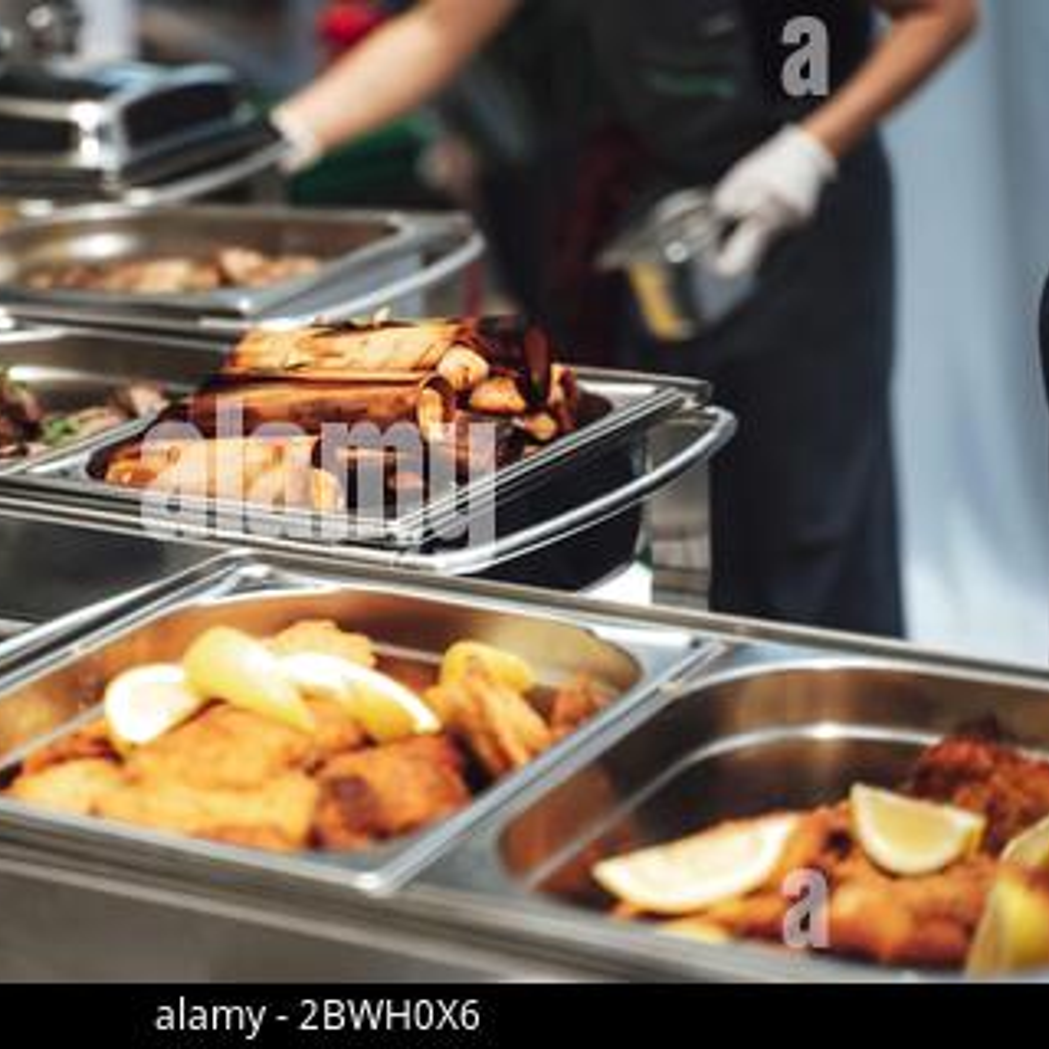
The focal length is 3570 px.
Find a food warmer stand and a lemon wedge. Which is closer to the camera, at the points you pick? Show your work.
Food warmer stand: pixel (67, 509), depth ≈ 175.0 cm
Lemon wedge: pixel (699, 867), depth ≈ 140.9 cm
Comparison: 140.9 < 175.0
Closer to the camera: lemon wedge
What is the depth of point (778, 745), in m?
1.52
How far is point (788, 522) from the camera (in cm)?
301.9
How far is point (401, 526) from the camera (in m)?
1.65
